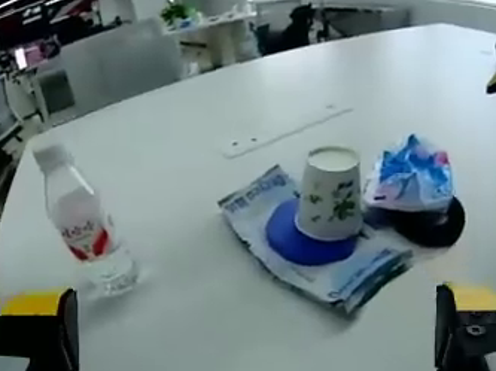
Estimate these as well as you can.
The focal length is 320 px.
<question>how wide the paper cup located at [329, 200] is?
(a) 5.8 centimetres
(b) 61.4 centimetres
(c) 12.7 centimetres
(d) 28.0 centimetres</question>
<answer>a</answer>
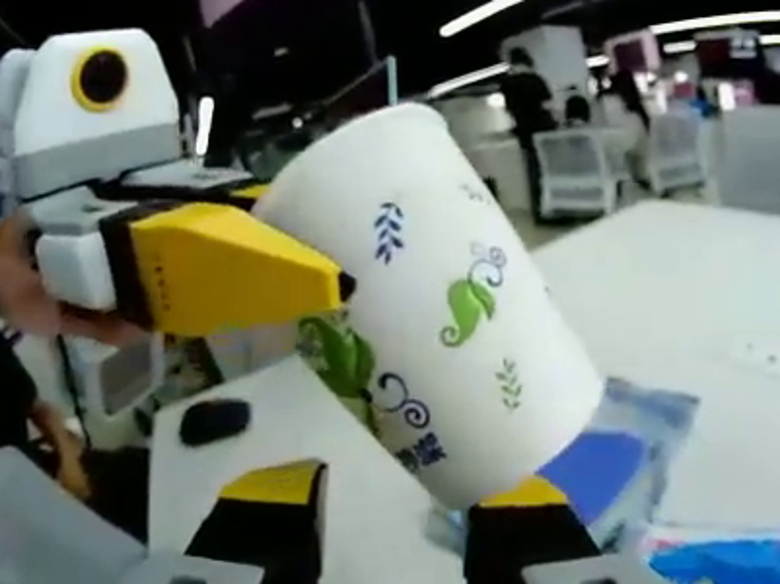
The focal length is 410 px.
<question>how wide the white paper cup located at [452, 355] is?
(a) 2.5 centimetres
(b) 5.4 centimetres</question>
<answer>b</answer>
